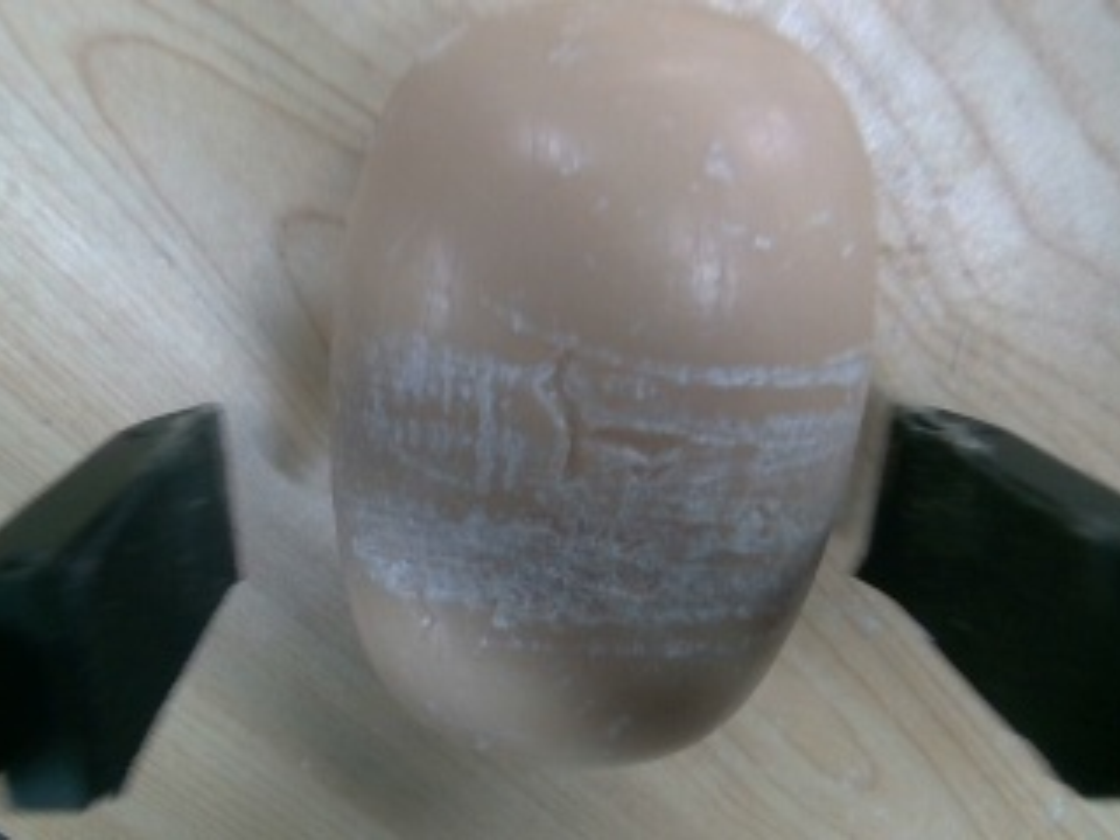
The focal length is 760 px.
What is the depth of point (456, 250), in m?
0.068
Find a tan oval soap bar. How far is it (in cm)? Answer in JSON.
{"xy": [607, 306], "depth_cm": 6.7}
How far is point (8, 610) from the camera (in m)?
0.058
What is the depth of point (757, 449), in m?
0.073
